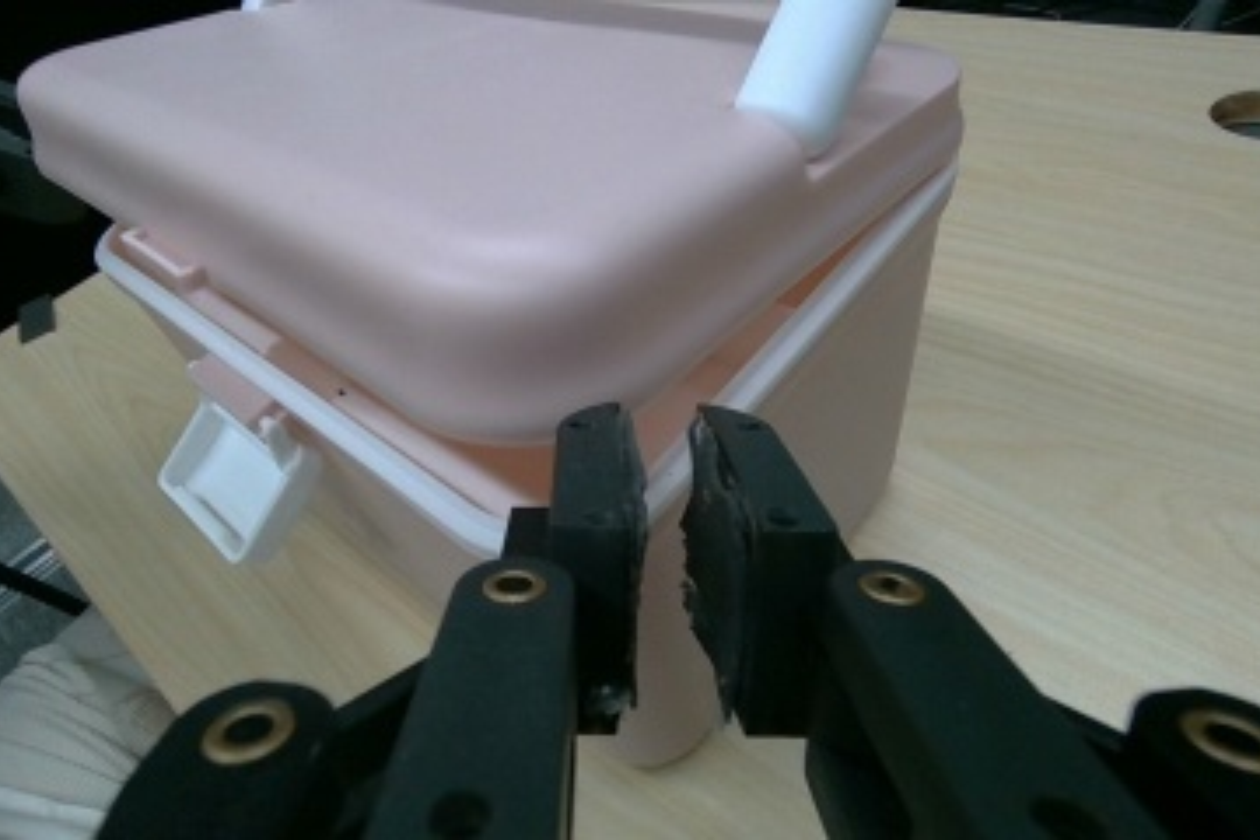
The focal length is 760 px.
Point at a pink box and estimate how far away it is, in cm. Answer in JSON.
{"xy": [463, 232], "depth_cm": 9.5}
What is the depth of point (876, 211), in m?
0.161
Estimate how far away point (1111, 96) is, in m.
0.406
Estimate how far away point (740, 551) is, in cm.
7.8
